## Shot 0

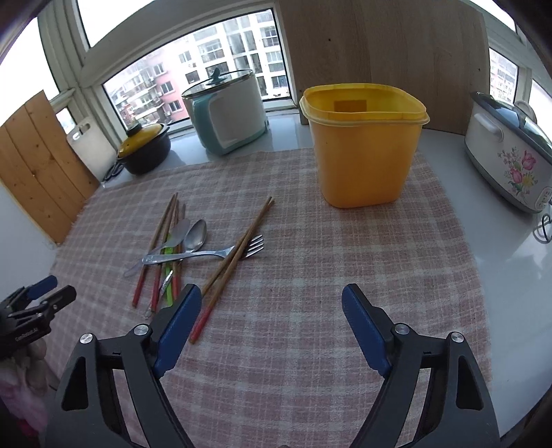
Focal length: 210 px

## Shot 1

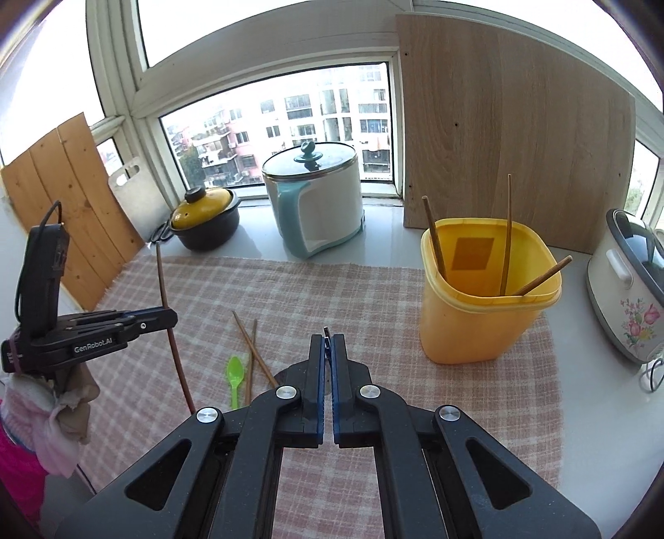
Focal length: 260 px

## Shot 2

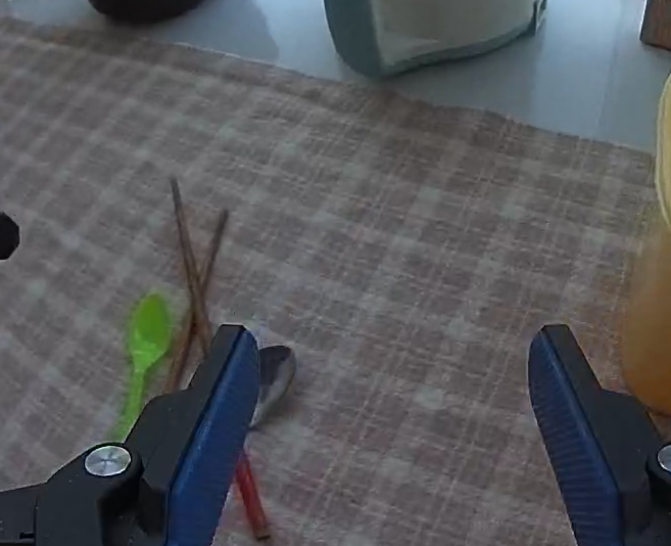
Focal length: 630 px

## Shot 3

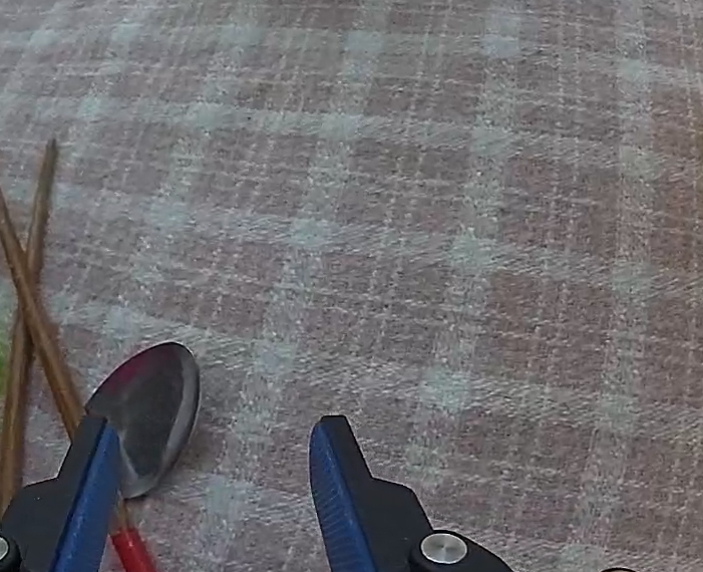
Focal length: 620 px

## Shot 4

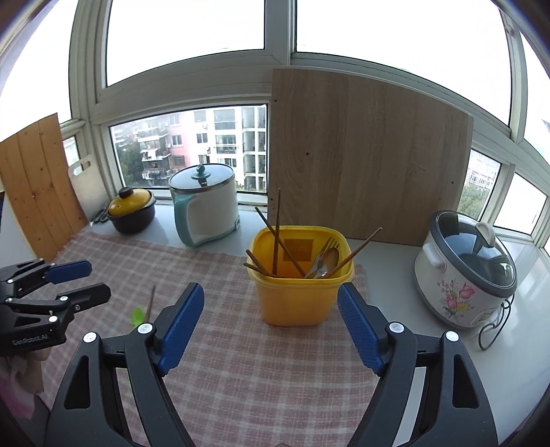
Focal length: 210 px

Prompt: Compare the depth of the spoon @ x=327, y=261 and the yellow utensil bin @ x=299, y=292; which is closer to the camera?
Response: The yellow utensil bin.

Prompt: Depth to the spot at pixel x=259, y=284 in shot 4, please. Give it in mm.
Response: 272 millimeters.

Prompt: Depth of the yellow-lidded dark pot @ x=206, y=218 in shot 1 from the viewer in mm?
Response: 462 millimeters.

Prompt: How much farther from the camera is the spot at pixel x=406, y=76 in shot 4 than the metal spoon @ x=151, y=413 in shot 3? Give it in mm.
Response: 213 millimeters.

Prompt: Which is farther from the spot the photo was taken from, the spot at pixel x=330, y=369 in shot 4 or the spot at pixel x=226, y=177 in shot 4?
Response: The spot at pixel x=226, y=177 in shot 4.

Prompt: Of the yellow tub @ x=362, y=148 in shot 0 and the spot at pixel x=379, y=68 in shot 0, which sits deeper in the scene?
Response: The spot at pixel x=379, y=68 in shot 0.

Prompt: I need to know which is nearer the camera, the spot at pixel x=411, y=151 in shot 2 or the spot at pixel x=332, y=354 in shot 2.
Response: The spot at pixel x=332, y=354 in shot 2.

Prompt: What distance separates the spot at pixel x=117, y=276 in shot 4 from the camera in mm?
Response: 404 millimeters.

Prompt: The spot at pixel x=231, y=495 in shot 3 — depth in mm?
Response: 157 millimeters.

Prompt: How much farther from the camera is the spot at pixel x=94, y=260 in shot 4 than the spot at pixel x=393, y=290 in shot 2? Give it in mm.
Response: 111 millimeters.

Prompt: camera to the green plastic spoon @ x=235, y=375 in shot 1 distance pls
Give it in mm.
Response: 299 millimeters.

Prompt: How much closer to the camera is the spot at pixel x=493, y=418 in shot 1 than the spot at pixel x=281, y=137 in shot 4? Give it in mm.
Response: 244 millimeters.

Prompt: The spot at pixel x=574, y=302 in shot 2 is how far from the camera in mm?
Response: 306 millimeters.

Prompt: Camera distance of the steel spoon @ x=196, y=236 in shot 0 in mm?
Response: 293 millimeters.

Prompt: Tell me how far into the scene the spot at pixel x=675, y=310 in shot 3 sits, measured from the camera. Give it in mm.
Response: 160 millimeters.

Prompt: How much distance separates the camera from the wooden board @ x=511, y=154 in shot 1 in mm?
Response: 320 millimeters.

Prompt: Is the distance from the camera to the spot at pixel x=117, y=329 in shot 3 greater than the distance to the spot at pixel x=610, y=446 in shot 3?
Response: Yep.

